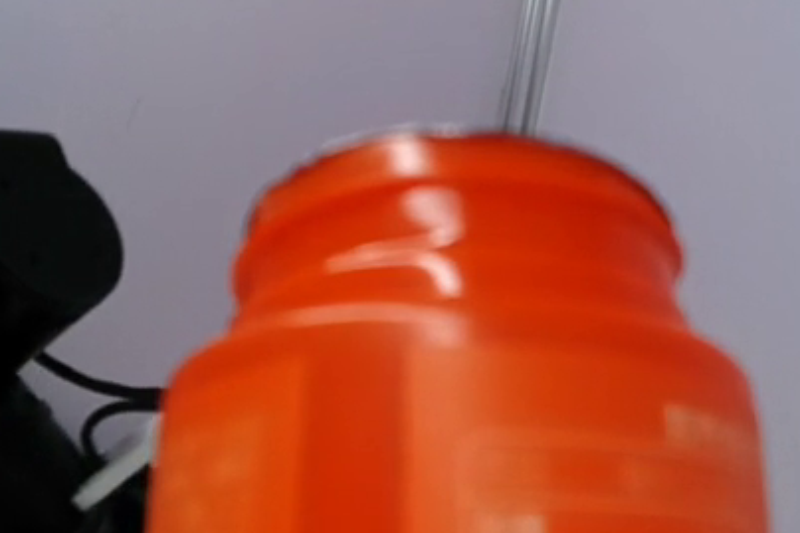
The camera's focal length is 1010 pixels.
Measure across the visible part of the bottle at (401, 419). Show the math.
Physical size ≈ 4.6 cm
Endpoints: (163, 419), (755, 419)
Size in pixels = 755 − 163 = 592 px
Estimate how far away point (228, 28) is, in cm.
89.4
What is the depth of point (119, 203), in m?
0.869
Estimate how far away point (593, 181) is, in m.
0.077
